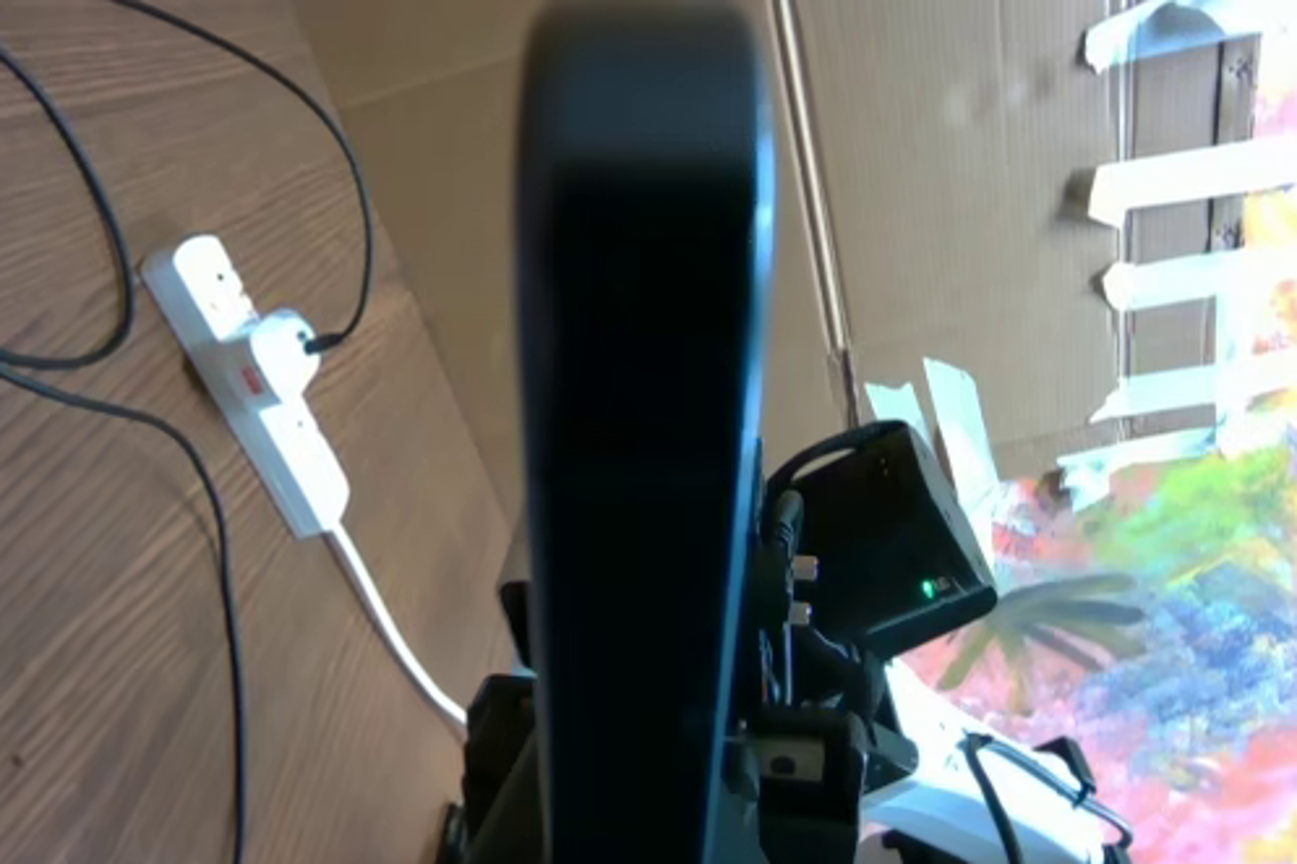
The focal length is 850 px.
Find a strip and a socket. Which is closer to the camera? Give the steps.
Strip: pixel (1173, 390), depth ≈ 98.1 cm
Socket: pixel (246, 348), depth ≈ 50.4 cm
Comparison: 50.4 < 98.1
Answer: socket
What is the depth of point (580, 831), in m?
0.06
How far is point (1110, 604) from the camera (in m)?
1.14
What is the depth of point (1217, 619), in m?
1.15
